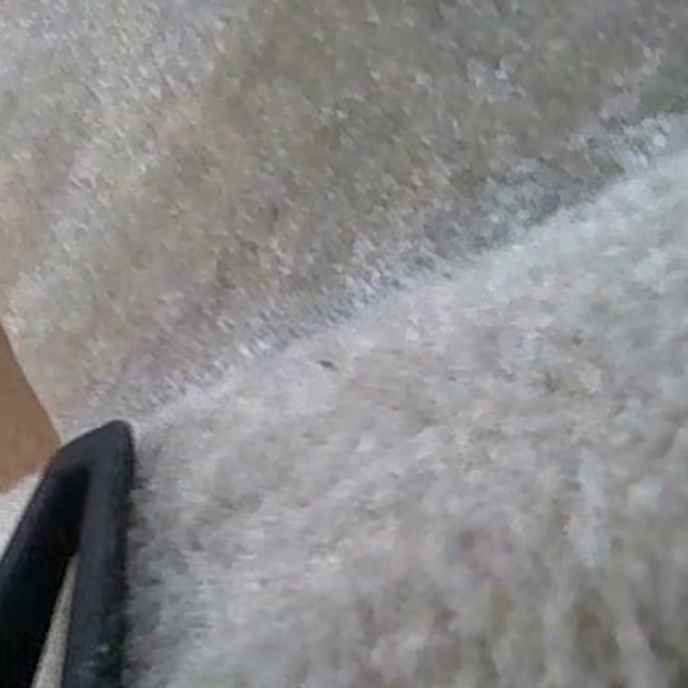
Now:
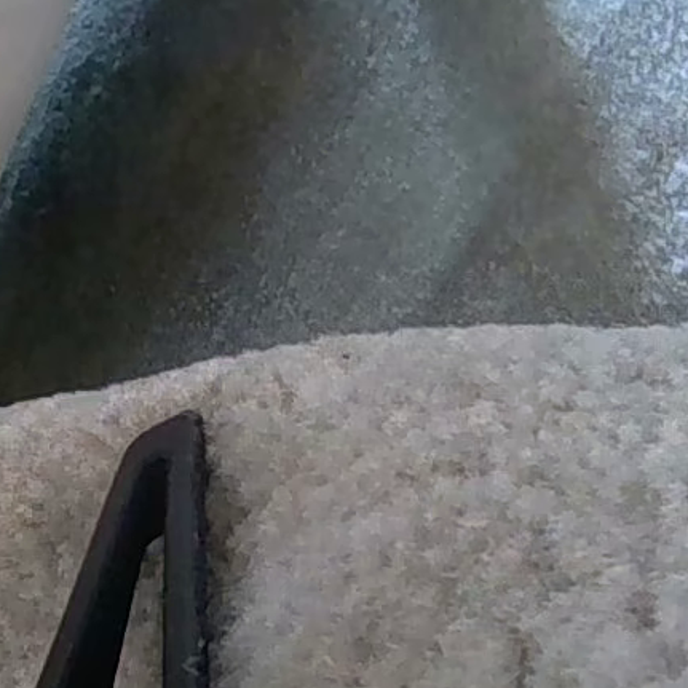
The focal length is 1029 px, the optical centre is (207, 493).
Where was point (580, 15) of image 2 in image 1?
out of view
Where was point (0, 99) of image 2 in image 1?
out of view
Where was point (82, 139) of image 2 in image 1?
out of view
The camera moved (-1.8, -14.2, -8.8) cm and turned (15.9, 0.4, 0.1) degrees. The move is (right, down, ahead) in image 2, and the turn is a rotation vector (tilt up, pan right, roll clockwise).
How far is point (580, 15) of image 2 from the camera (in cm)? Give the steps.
Match in image 1: out of view, so can't triangulate
Depth: about 33.4 cm
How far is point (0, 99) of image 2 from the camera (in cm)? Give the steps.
Match in image 1: out of view, so can't triangulate
Depth: about 26.3 cm
